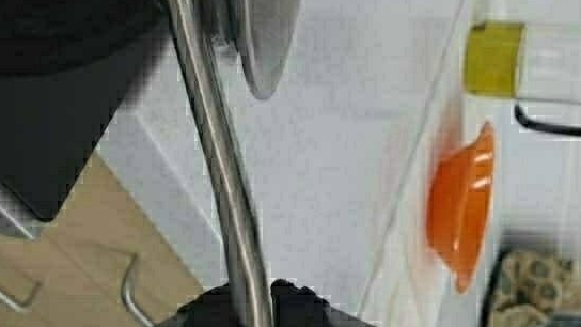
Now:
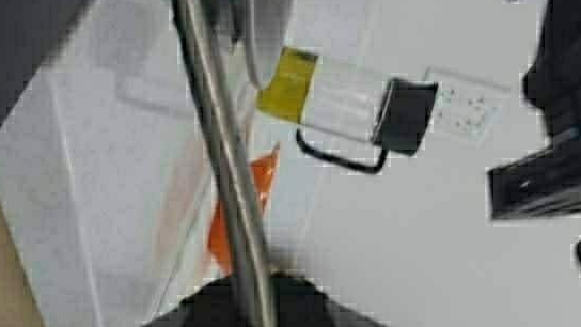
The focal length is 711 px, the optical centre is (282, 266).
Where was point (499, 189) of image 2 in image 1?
out of view
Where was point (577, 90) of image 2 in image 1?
out of view
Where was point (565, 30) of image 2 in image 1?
out of view
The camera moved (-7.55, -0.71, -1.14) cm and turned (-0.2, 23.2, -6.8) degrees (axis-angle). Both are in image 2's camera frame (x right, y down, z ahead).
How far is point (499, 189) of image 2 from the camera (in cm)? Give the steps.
Match in image 1: out of view, so can't triangulate
Depth ≈ 32.6 cm
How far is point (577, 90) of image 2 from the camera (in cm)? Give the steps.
Match in image 1: out of view, so can't triangulate
Depth ≈ 27.3 cm
